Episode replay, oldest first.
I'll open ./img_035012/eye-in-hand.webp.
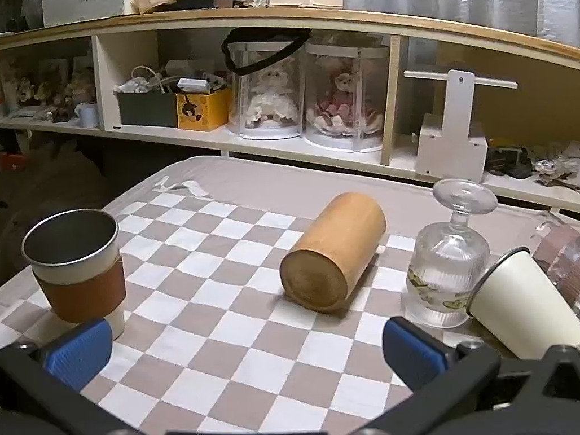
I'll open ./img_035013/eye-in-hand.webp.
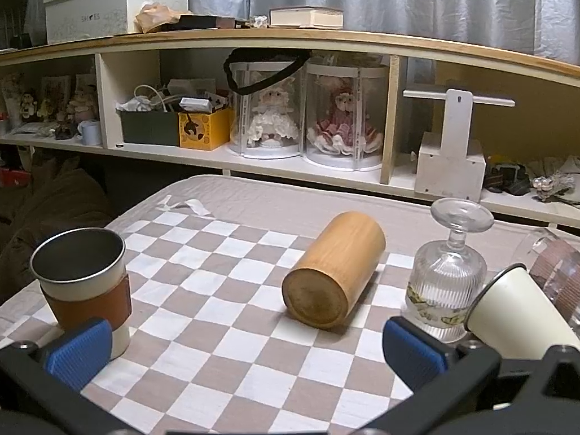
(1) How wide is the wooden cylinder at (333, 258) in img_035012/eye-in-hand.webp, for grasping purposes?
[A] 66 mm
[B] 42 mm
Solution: A
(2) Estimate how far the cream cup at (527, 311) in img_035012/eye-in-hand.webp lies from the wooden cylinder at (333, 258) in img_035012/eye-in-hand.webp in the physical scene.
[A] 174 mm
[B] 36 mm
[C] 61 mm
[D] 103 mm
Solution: A
